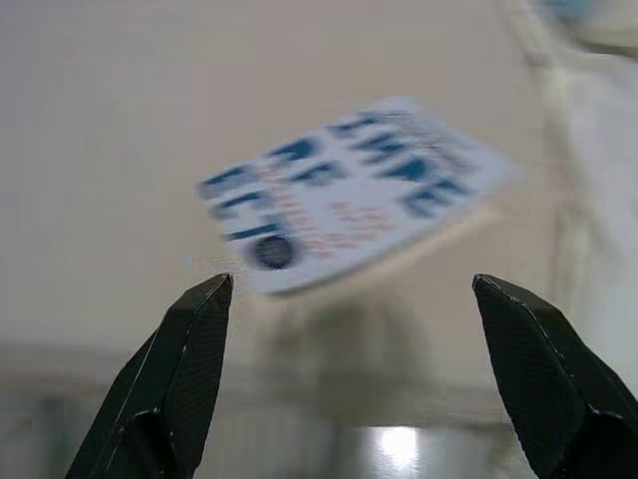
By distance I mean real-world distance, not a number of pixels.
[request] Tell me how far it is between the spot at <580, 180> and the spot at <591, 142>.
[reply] It's about 43mm.
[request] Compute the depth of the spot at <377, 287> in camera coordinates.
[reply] The camera is 306mm from the spot at <377, 287>.
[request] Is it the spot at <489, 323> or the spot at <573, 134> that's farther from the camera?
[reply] My answer is the spot at <573, 134>.
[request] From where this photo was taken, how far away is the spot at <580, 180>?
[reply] Depth: 321mm.
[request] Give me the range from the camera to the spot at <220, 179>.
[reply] Roughly 354mm.
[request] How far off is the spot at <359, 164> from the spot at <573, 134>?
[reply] About 185mm.
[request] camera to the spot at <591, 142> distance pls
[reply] 338mm from the camera.
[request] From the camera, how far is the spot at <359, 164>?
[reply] Roughly 350mm.
